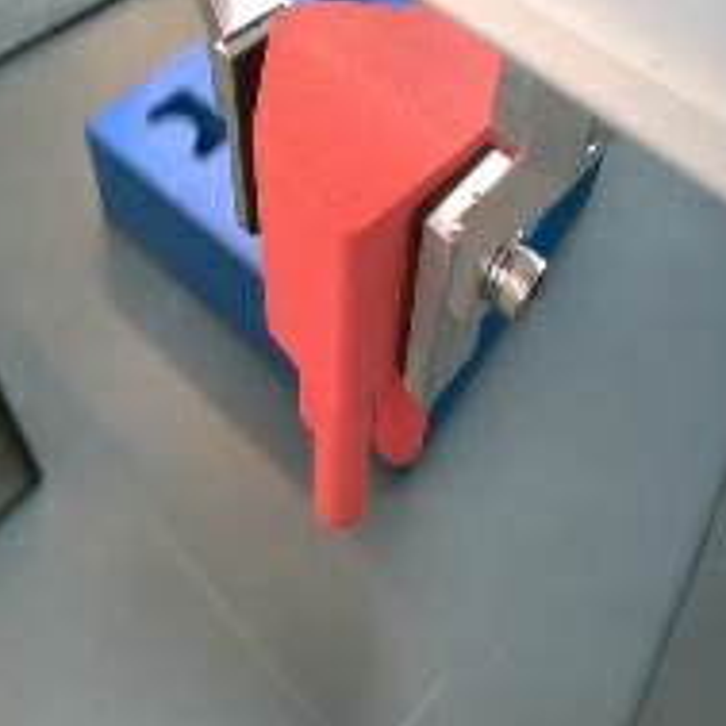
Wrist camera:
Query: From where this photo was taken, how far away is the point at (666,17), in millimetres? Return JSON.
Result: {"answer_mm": 64}
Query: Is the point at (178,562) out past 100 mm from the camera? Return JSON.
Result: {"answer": true}
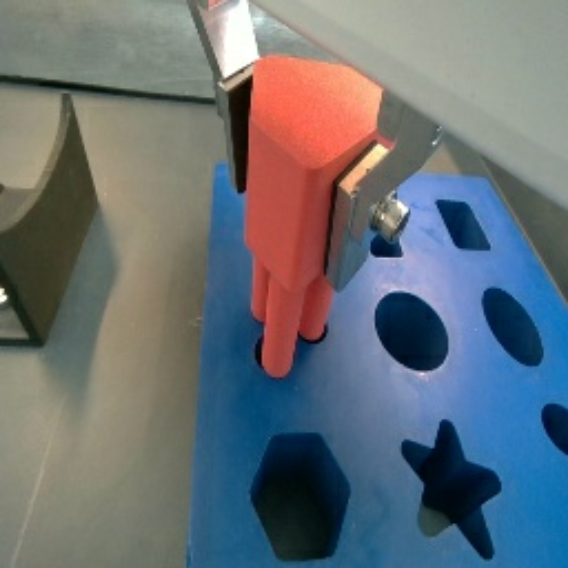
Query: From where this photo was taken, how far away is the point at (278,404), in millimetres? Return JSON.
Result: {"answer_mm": 168}
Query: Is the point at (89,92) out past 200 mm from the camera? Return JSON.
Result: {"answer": true}
